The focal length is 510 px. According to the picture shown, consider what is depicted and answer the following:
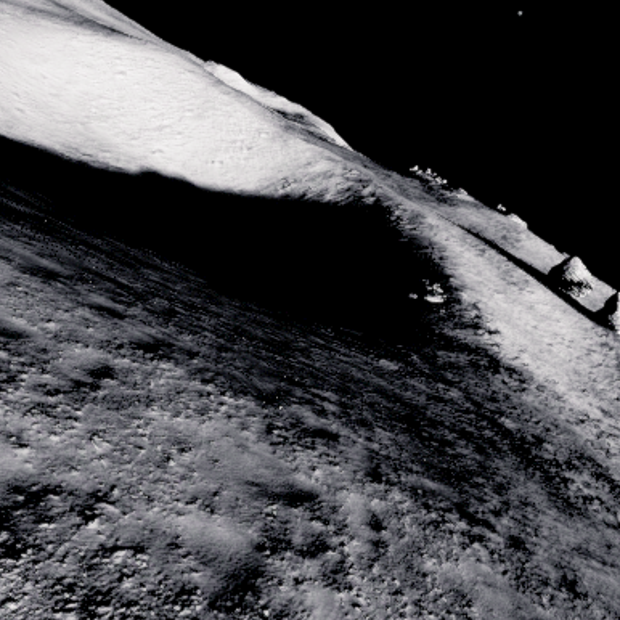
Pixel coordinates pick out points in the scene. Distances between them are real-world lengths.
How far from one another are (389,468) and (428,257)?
57727 mm

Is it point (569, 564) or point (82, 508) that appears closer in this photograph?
point (82, 508)

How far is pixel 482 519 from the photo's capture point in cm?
975

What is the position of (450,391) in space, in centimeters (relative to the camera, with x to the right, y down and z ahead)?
(615, 339, 2237)

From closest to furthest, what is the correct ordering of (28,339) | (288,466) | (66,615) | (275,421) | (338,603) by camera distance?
(66,615), (338,603), (28,339), (288,466), (275,421)

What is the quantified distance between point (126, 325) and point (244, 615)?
4.92 meters

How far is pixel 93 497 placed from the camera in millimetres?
5011

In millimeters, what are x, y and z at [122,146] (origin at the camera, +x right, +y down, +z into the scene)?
(-27896, -24890, 77336)

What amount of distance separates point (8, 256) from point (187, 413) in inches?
155

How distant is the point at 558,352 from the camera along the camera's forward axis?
61.1 m

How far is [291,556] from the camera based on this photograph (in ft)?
19.1

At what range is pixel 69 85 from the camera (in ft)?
255

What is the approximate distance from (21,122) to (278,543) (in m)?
77.1

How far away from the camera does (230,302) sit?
51.8 feet

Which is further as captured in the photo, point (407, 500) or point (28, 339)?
point (407, 500)

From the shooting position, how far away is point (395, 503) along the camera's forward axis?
821 cm

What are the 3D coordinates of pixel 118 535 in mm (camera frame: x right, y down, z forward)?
(-1598, 1870, 4794)

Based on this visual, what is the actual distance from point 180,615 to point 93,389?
9.39 feet

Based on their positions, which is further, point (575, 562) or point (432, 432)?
point (432, 432)

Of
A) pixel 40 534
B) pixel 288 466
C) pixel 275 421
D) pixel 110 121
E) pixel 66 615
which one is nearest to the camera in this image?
pixel 66 615

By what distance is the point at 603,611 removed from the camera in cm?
915

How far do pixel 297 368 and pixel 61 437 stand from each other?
7195mm

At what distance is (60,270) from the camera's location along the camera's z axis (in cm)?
908
